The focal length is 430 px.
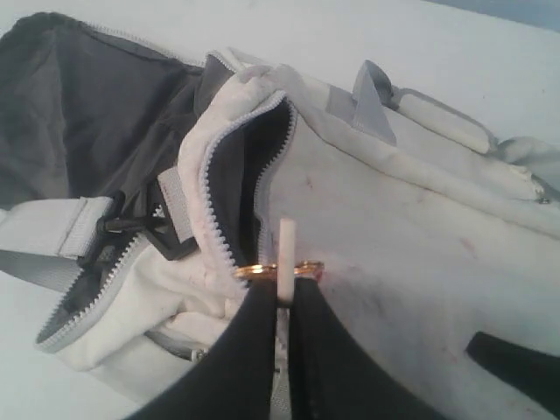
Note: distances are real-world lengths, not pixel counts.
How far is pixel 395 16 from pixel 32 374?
0.53m

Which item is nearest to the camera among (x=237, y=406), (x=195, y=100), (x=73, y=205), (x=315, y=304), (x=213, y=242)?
(x=237, y=406)

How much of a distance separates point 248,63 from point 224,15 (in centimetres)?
7.3

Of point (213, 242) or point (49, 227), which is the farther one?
point (49, 227)

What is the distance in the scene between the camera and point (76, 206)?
0.937 feet

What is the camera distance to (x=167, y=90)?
17.25 inches

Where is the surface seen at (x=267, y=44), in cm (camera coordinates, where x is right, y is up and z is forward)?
(-1.4, 16.6, 49.1)

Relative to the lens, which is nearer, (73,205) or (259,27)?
(73,205)

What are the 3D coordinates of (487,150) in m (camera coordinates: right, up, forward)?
(0.237, 0.045, 0.493)

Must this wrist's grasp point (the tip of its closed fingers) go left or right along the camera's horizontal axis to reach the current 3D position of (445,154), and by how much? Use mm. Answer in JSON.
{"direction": "right", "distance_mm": 178}

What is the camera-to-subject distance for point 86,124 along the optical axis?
400mm

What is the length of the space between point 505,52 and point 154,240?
539 millimetres

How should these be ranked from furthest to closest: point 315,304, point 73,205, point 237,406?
1. point 73,205
2. point 315,304
3. point 237,406

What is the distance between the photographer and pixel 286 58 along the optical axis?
0.49m

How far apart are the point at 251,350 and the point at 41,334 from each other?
0.887ft

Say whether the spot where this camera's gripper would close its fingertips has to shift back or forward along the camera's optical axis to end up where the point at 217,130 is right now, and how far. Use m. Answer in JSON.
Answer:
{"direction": "forward", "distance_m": 0.118}

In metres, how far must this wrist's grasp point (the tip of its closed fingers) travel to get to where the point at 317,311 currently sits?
0.03

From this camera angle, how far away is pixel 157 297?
24.7cm

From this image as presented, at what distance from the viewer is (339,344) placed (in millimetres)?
83

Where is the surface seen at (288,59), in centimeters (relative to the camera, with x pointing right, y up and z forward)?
(1.0, 14.7, 48.7)

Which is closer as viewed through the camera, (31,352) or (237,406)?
(237,406)

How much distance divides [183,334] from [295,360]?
6.85 inches

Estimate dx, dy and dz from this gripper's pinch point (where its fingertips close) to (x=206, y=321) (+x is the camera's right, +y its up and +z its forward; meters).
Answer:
(-0.041, -0.040, 0.118)

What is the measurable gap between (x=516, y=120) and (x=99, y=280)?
0.50 meters

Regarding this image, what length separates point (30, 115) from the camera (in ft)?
1.28

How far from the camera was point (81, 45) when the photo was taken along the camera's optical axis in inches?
16.94

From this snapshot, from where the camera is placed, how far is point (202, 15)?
488 millimetres
